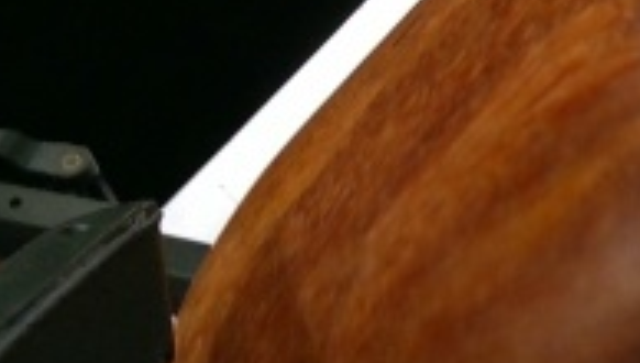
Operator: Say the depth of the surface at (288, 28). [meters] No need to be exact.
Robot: 1.21 meters.
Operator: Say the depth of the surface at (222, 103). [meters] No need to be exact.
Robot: 1.25 meters.
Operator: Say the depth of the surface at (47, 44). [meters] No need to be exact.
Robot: 1.11 meters.
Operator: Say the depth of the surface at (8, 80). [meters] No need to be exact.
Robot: 1.11 meters.
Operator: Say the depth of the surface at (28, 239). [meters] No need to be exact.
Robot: 0.19 meters.
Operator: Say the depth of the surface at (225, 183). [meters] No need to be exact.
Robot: 0.46 meters.
